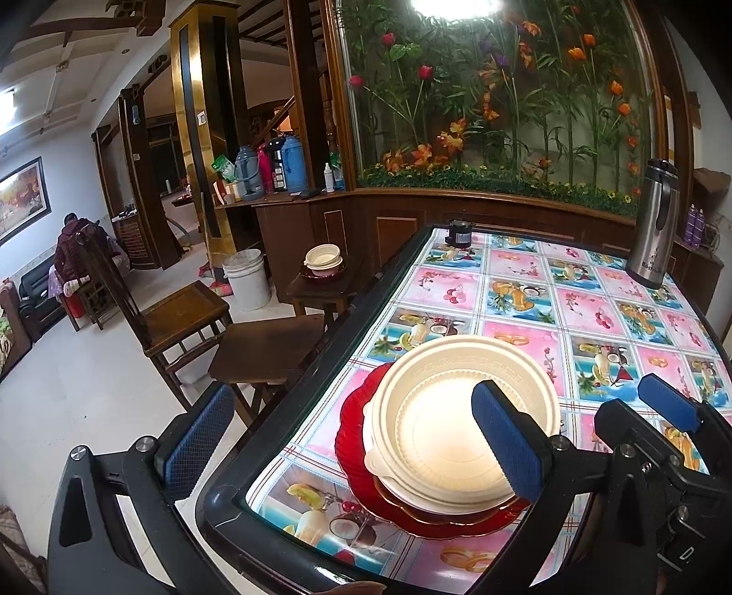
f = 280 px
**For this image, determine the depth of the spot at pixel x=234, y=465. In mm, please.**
238 mm.

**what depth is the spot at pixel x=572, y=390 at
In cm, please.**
25.7 cm.

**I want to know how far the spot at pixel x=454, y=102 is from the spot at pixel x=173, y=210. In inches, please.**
165.4 in.

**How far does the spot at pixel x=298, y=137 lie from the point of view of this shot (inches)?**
58.1 in.

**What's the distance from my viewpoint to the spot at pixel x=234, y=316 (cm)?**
191.6 cm.

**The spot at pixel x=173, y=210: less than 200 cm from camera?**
No.

